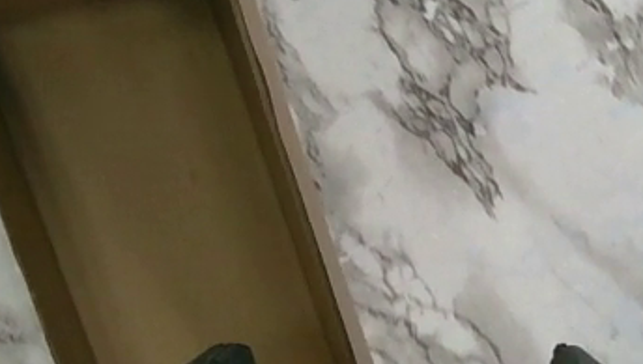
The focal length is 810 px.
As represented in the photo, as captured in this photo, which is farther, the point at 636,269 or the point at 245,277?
the point at 636,269

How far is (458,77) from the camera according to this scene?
351mm

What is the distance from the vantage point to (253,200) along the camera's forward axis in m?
0.33

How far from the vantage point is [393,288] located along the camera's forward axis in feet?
1.12

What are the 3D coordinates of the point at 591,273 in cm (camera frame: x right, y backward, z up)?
(12.3, -35.5, -4.1)

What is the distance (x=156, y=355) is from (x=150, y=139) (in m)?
0.09

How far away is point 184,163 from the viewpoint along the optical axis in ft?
1.08

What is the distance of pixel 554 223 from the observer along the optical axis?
35.4 cm

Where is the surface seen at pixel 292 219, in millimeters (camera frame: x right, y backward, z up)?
(-11, -329, -15)

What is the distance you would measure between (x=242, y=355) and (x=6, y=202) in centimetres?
18.5

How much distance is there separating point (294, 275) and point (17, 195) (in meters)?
0.11

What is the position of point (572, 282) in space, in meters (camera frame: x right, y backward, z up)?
(0.114, -0.354, -0.045)

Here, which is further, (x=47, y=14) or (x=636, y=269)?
(x=636, y=269)

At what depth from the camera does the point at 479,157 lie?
35.0cm

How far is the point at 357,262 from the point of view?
340 millimetres

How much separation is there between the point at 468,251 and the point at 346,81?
0.291 ft

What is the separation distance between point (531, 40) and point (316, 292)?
146 millimetres

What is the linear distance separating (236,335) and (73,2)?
5.51 inches

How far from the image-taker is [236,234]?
0.33m

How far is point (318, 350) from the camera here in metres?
0.33
